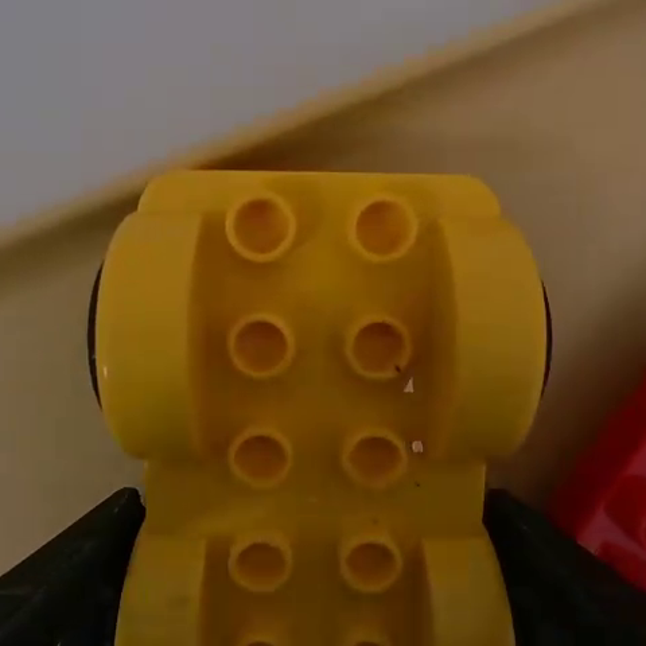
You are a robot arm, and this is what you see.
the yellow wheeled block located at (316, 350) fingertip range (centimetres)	4
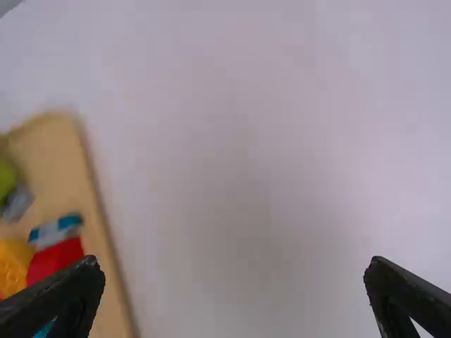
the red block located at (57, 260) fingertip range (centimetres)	18
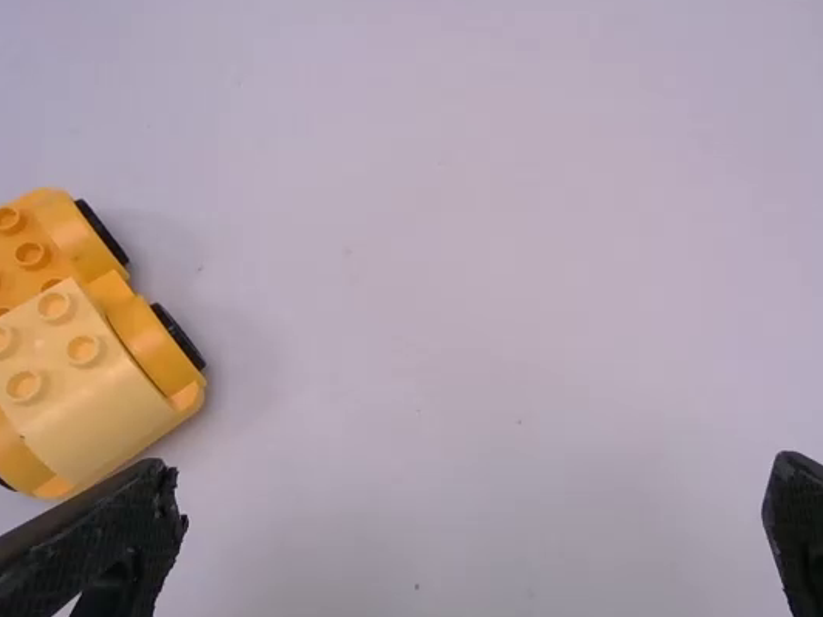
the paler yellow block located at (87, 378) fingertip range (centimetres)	13
